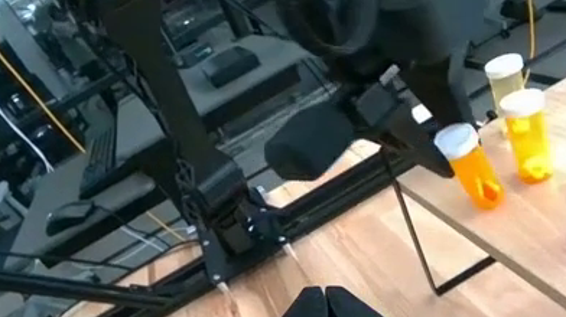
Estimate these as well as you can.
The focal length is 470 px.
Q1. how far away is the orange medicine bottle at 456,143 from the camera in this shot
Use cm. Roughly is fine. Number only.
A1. 31

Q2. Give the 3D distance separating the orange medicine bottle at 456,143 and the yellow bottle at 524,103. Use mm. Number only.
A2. 54

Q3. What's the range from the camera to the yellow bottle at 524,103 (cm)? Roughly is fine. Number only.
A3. 31

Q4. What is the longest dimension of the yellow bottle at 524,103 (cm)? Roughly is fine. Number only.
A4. 7

